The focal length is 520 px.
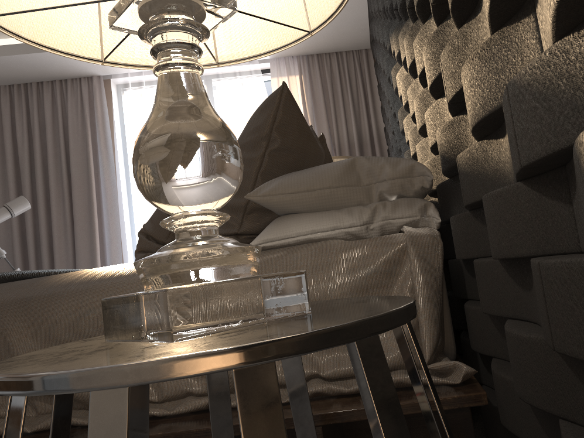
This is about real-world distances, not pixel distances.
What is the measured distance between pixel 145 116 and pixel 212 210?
4.49 metres

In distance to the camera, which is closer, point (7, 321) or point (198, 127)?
point (198, 127)

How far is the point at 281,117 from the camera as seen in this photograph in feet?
5.17

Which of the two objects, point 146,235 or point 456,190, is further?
point 146,235

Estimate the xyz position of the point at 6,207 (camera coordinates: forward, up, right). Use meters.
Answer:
(4.11, 0.09, -2.13)

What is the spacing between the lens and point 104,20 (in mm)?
827

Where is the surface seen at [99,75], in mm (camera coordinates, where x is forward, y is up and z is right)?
(4822, 1288, -1713)

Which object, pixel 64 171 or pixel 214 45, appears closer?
pixel 214 45

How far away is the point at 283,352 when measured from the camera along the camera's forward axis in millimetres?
394

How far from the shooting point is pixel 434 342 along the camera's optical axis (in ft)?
3.40

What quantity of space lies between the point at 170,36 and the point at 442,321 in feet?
2.56

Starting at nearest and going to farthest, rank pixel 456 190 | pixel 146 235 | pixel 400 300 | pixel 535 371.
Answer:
pixel 400 300 < pixel 535 371 < pixel 456 190 < pixel 146 235

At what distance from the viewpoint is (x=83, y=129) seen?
4.74 m

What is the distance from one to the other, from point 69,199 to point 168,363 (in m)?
4.63

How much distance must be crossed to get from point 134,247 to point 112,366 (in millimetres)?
4456

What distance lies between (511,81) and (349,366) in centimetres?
71

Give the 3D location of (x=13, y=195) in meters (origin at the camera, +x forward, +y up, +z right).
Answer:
(4.63, 0.20, -2.34)

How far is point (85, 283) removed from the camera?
1.33 metres

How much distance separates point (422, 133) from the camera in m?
1.59

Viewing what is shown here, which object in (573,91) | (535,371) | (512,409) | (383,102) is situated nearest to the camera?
(573,91)

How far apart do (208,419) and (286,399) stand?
0.15 metres

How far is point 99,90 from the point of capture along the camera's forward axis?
15.7 feet

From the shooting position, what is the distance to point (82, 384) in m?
0.39
